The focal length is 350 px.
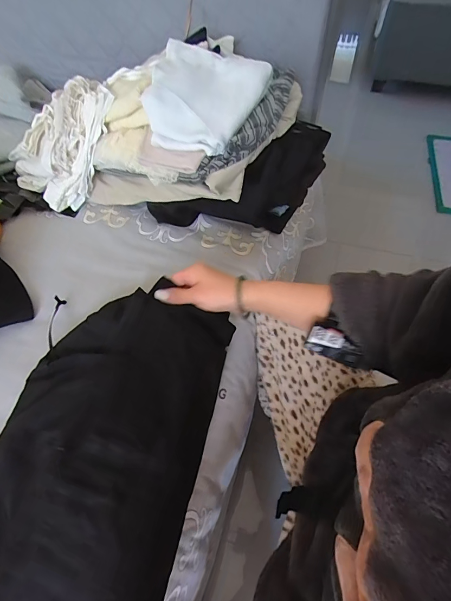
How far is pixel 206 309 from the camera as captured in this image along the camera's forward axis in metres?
0.473

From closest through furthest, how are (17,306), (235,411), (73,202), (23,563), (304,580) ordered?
(23,563) → (304,580) → (235,411) → (17,306) → (73,202)

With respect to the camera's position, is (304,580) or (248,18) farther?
(248,18)

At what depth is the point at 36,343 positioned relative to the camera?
0.603m

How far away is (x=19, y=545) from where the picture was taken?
294 mm

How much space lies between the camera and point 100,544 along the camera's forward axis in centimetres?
30.7

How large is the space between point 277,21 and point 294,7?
54mm

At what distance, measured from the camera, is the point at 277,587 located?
1.283ft

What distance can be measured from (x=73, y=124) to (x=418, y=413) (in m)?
0.773

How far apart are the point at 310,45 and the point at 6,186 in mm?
793

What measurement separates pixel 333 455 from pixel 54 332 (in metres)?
0.482

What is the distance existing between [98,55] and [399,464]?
1.115 meters

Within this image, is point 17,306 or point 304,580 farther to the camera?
point 17,306

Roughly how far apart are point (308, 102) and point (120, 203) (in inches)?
28.48

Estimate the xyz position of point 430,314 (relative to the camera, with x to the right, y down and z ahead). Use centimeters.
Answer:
(18.9, 1.3, 32.5)

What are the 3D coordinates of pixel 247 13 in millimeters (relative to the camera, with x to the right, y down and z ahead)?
(51, -647, 794)

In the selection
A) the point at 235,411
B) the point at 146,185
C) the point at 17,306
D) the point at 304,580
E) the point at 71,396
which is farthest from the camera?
the point at 146,185

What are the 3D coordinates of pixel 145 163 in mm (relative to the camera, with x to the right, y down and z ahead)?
(-141, -241, 621)

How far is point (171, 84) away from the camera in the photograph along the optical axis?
58.2 cm

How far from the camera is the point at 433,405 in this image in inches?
9.17

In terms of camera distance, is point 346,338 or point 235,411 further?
point 235,411

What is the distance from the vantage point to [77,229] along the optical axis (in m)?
0.749

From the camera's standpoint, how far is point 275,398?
1.931ft
